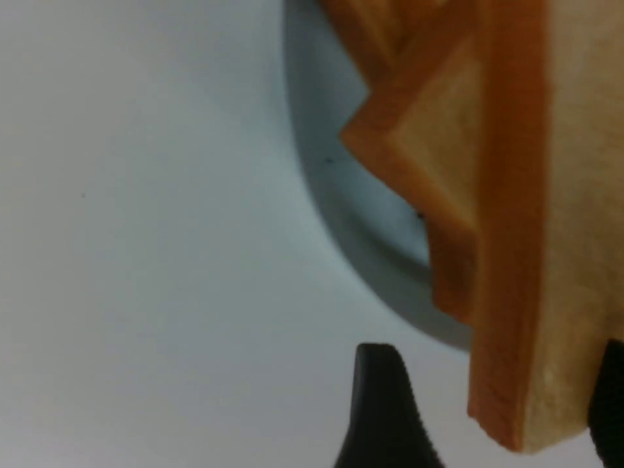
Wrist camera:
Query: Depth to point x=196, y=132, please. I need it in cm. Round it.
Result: Roughly 15 cm.
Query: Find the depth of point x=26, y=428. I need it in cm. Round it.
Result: Roughly 15 cm.
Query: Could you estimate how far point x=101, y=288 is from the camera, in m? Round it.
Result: Roughly 0.15 m.
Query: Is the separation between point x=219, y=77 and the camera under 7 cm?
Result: No.
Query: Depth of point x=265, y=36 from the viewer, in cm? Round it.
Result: Roughly 16 cm.
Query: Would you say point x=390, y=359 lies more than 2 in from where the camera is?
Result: Yes.
